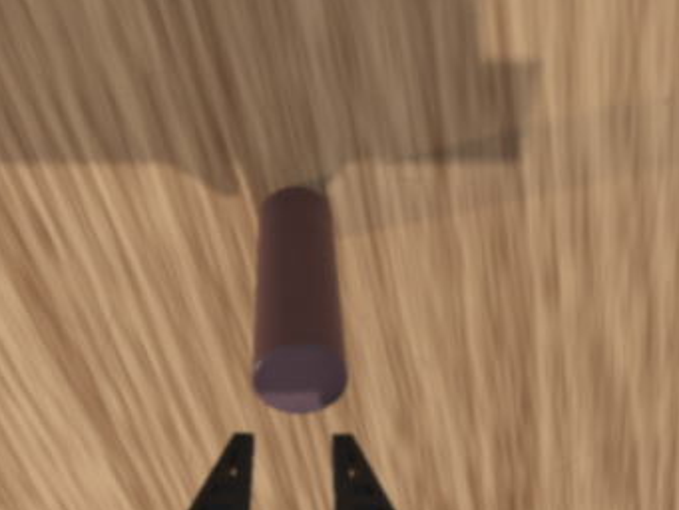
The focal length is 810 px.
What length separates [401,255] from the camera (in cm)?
20.8

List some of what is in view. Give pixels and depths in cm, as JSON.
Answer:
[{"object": "cylinder", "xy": [297, 305], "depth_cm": 15.6}]

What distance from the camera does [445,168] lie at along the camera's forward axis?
0.637ft

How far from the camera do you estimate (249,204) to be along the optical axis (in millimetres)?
196

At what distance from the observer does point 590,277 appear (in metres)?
0.216

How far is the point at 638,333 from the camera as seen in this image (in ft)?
0.749
